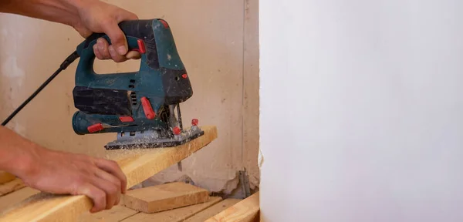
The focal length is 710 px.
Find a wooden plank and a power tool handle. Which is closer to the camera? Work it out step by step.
Wooden plank: pixel (164, 197), depth ≈ 150.9 cm
Power tool handle: pixel (133, 38), depth ≈ 124.4 cm
Comparison: 124.4 < 150.9
Closer to the camera: power tool handle
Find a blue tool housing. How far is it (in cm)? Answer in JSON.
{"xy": [134, 86], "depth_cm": 127.6}
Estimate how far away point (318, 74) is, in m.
1.06
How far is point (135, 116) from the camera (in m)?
1.29
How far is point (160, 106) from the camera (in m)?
1.25
